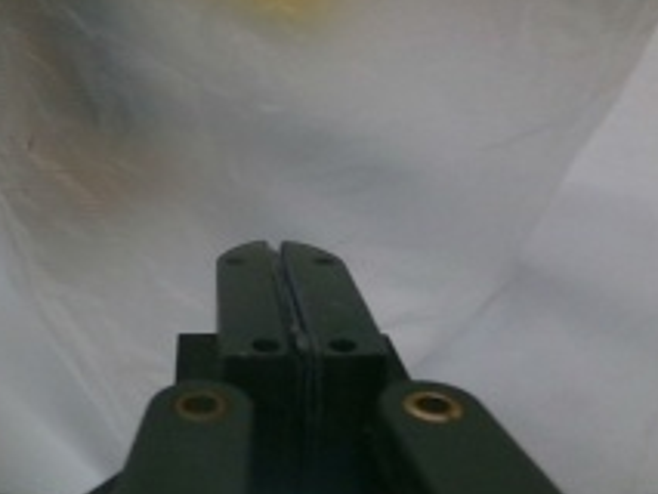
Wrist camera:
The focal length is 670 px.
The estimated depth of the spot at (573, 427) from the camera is 0.194m.
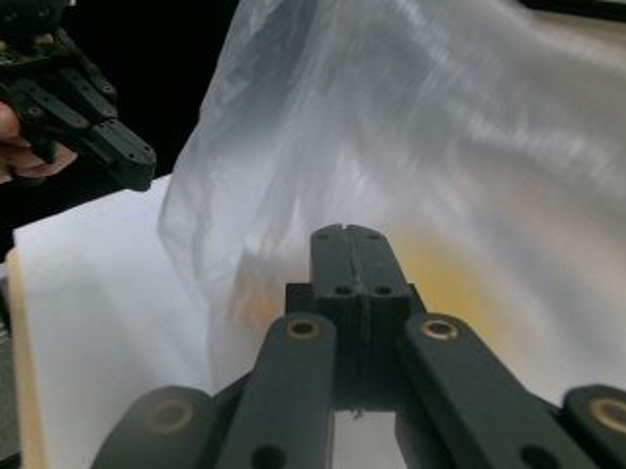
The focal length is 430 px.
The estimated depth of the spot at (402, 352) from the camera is 0.072m.
